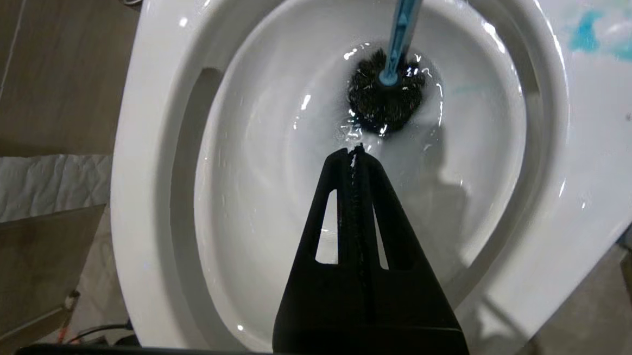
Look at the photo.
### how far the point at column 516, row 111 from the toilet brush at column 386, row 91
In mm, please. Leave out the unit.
131

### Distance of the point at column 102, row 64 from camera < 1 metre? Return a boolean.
True

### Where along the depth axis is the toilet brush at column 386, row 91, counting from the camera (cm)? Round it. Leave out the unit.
37

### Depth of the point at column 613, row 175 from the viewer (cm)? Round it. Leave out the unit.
22

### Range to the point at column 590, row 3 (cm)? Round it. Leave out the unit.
21

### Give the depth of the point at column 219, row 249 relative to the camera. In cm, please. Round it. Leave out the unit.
37

